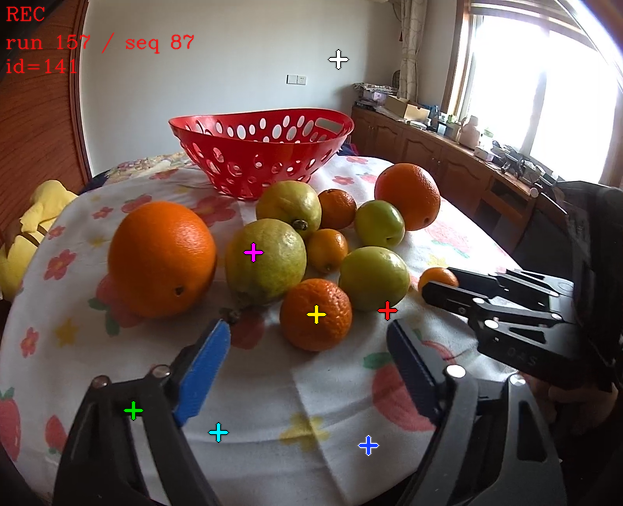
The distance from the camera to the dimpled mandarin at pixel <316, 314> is 129 millimetres.
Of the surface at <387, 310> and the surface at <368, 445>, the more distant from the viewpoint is the surface at <387, 310>.
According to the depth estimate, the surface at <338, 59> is 1584 millimetres from the camera.
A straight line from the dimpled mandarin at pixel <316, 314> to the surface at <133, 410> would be 103 millimetres long.
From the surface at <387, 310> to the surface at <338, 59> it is 2305 millimetres.
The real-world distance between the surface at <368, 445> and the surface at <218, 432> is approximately 87 millimetres.
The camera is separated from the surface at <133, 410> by 54 millimetres.
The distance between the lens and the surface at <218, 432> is 102 millimetres.
